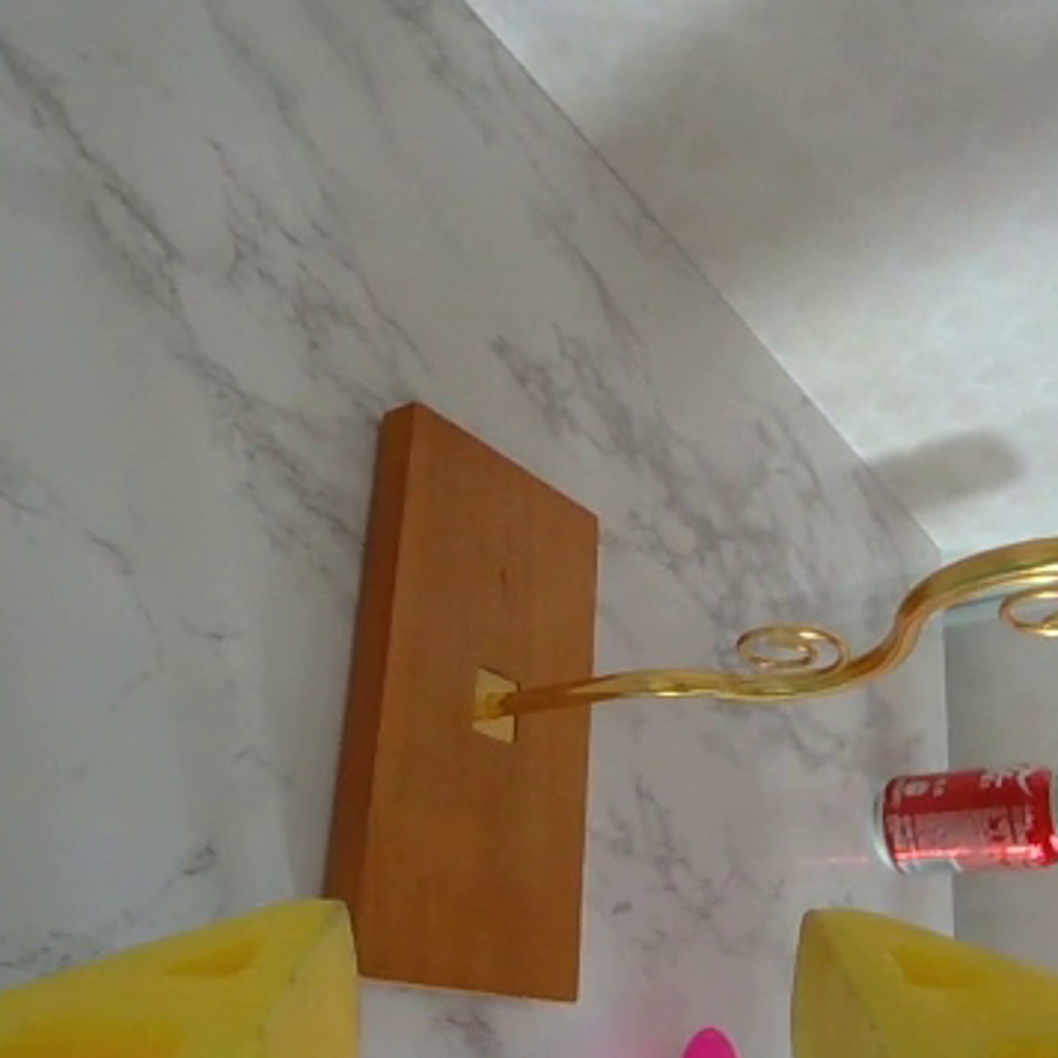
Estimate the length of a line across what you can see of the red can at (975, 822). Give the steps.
Real size ≈ 6.2 cm
Endpoints: (974, 772), (977, 870)
Size in the image = √((977 − 974)² + (870 − 772)²) = 98 px
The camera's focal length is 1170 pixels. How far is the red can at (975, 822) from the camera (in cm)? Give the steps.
Distance from the camera = focal length × real size / size in the image = 1170 × 6.2 / 98 = 74.0 cm
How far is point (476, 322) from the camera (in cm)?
52.3
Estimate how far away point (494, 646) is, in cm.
45.7
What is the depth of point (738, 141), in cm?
62.2
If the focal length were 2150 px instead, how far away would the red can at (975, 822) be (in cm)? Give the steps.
Distance from the camera = focal length × real size / size in the image = 2150 × 6.2 / 98 = 136.0 cm
